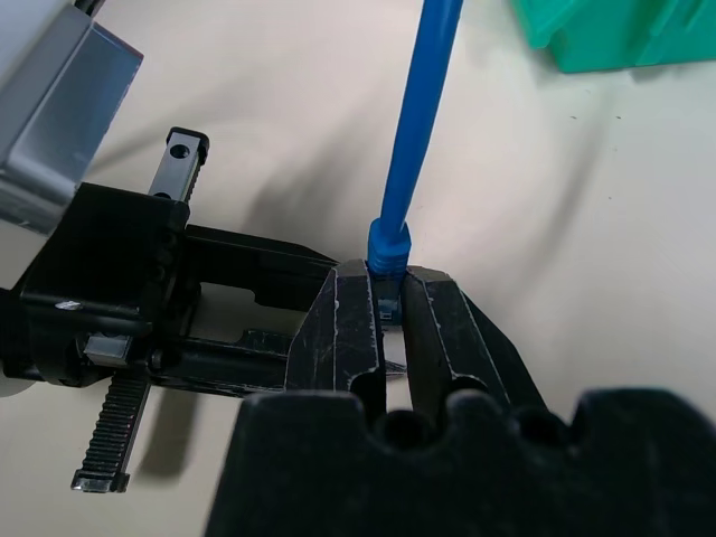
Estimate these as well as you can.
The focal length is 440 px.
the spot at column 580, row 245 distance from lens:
158 mm
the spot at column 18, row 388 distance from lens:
135 mm
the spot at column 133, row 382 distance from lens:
129 mm
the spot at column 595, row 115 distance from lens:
186 mm
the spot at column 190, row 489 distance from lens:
130 mm
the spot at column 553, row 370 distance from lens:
139 mm
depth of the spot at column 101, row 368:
130 mm
